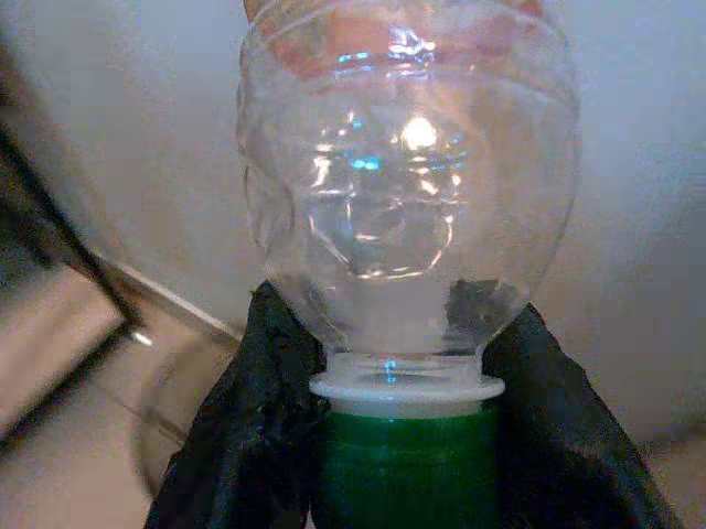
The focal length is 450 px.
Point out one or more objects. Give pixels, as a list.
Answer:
- bottle (405, 187)

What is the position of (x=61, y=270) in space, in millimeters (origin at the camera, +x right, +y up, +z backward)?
(-594, -17, -921)

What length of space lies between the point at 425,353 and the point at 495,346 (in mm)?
13

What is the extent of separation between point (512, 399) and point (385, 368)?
0.019m

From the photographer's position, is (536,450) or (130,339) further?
(130,339)

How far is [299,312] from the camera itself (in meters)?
0.076

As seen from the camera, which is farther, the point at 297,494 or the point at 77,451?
the point at 77,451

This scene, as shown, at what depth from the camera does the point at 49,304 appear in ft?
2.892

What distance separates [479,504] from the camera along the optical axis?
0.206ft

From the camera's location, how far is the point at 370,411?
2.44 inches

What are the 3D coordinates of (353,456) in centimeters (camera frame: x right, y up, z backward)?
(0.0, -2.7, -6.2)

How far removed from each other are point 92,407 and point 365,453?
902mm

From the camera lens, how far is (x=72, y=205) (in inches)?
30.19

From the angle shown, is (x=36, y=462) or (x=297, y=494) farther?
(x=36, y=462)

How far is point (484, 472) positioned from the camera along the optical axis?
64 millimetres

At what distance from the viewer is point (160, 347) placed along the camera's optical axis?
84.6 cm

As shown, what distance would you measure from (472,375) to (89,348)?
0.940m

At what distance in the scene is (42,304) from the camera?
88.1cm
